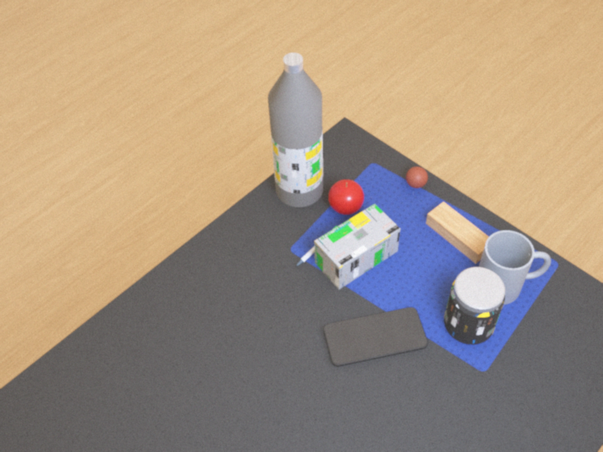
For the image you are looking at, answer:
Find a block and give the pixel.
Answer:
[457,231]

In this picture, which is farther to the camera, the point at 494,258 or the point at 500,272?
the point at 494,258

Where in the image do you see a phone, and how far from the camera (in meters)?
[374, 336], 1.182 meters

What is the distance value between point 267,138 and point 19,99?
955 mm

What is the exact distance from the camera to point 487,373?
1.148 meters

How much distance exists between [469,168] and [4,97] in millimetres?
1716

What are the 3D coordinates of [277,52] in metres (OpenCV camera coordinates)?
(-0.095, -0.672, 2.860)

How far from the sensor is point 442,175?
2.464 meters

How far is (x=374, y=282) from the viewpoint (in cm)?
125.2

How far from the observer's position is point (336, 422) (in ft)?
3.632

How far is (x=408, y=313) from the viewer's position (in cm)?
120.5

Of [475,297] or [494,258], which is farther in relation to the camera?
[494,258]

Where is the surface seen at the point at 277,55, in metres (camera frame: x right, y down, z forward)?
(-0.094, -0.658, 2.849)

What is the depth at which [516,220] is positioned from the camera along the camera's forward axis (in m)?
2.344

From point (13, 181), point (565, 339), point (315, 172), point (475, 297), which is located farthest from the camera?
point (13, 181)

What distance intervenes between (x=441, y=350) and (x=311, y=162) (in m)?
0.381

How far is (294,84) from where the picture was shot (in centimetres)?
114.6

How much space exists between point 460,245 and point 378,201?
6.90 inches

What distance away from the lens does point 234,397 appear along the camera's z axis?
1136mm
